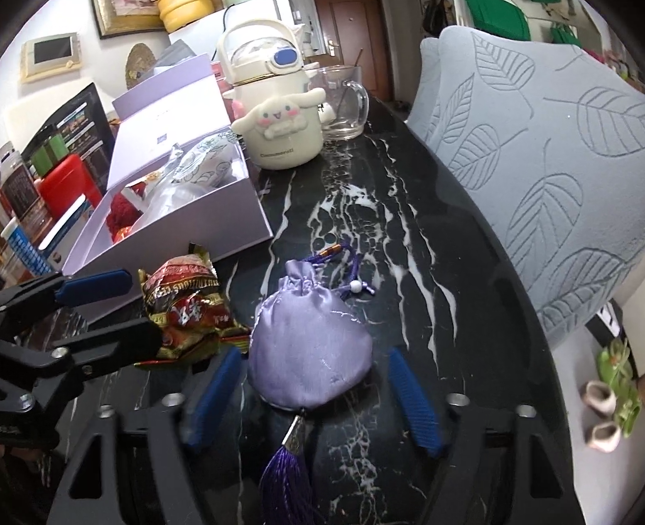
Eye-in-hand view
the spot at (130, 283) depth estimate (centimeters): 14
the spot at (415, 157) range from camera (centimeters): 28
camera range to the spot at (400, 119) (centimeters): 39
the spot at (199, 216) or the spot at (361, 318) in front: spot at (361, 318)
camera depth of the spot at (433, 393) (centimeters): 7
